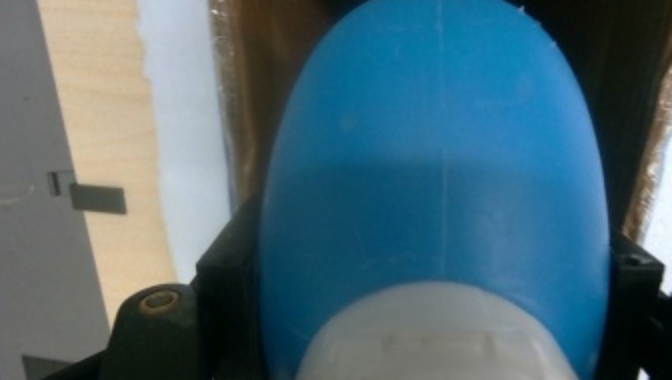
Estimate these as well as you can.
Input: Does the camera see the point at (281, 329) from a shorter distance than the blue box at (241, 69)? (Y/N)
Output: Y
